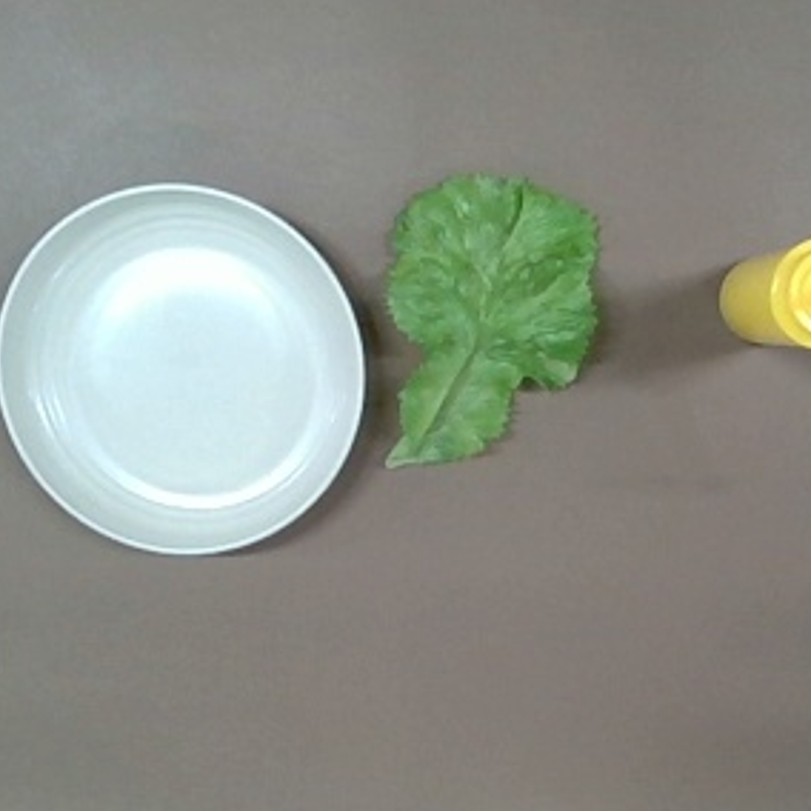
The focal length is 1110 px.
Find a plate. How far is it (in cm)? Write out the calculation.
Position in the image: (175, 335)
Opposite edges: (179, 187), (179, 552)
Span in pixels = 552 - 187 = 365 px
Real span ≈ 19.8 cm
Distance from the camera = focal length · real span / span in pixels = 1110 · 19.8 / 365 = 60.2 cm
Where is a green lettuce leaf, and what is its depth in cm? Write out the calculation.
Position in the image: (492, 249)
Opposite edges: (492, 178), (492, 441)
Span in pixels = 441 - 178 = 263 px
Real span ≈ 14.1 cm
Distance from the camera = focal length · real span / span in pixels = 1110 · 14.1 / 263 = 59.5 cm
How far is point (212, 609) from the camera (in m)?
0.640
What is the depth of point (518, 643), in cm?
64.2
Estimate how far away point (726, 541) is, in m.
0.632
